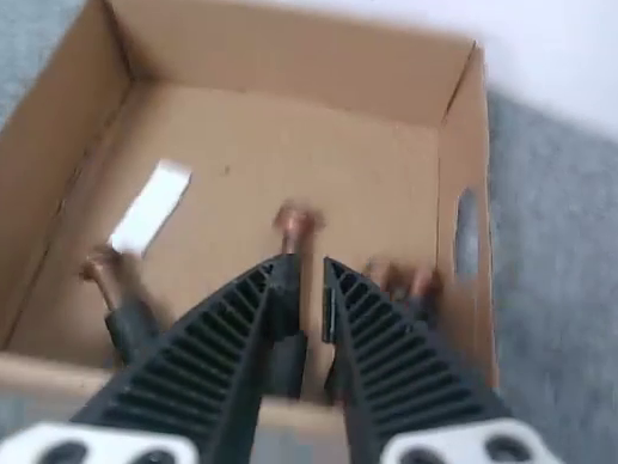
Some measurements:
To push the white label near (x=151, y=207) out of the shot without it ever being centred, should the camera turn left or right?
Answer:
right
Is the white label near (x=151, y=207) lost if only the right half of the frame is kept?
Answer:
yes
